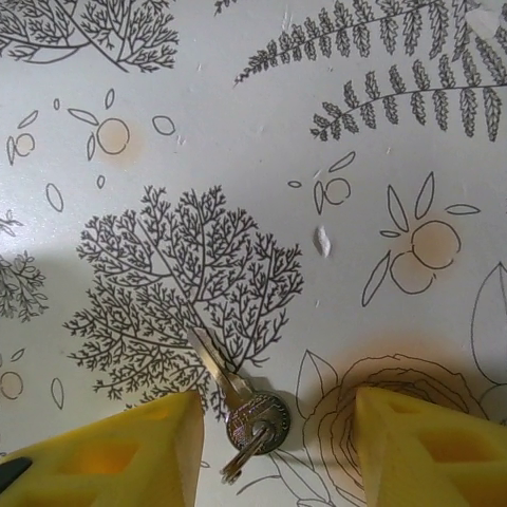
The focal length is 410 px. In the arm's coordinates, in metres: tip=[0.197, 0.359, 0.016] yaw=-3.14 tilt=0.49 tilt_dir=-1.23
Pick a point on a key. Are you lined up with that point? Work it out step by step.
Key: pixel (249, 412)
Spot straight below the gripper: (282, 405)
Offset right in the picture: about -0.008 m
Offset up in the picture: about -0.002 m
Picture right, in the arm's axes = (cos(yaw), sin(yaw)) = (cos(-3.14), sin(-3.14)) = (-1.000, -0.002)
Picture up, in the arm's axes = (-sin(yaw), cos(yaw)) = (0.002, -1.000)
Move = offset right * picture right + offset up * picture up = -0.008 * (-1.000, -0.002) + (-0.002) * (0.002, -1.000) = (0.008, 0.002) m
Target = tip + move = (0.197, 0.359) + (0.008, 0.002) = (0.205, 0.361) m
Length of the move = sqrt(0.008^2 + 0.002^2) = 0.008 m
Lined up (within 0.02 m)? 0.008 < 0.02, so yes
